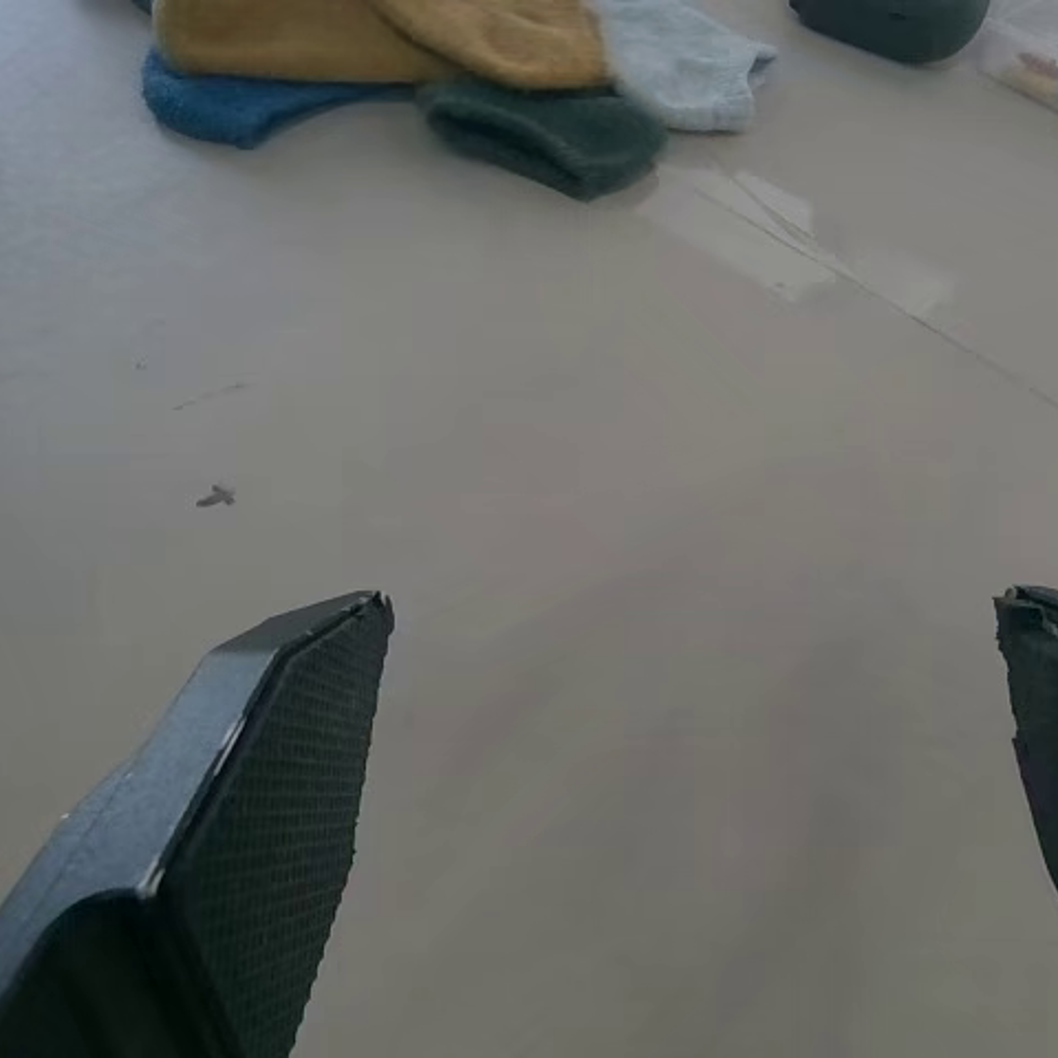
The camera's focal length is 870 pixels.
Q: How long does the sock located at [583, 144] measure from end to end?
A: Around 8.3 cm long.
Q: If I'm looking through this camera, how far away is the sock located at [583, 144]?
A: About 31.4 cm from the camera.
